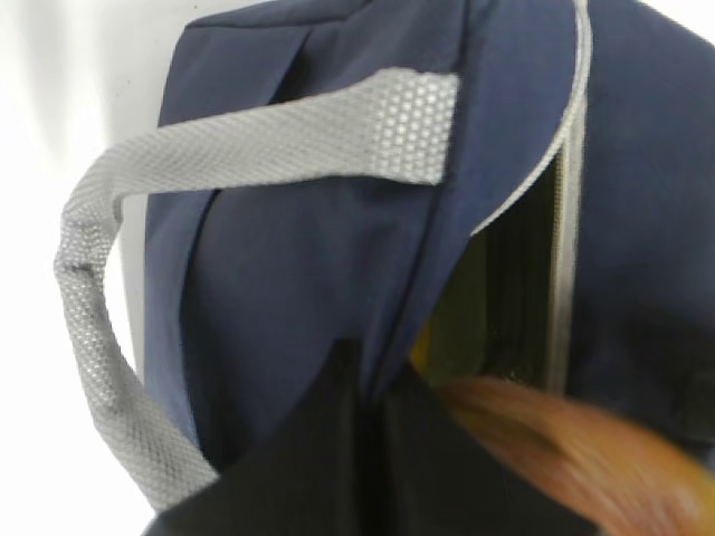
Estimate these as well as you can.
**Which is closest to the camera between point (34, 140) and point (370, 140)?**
point (370, 140)

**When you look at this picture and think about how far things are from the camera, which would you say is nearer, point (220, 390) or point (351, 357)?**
point (351, 357)

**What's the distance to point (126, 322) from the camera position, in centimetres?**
28.8

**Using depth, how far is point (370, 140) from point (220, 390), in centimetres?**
7.4

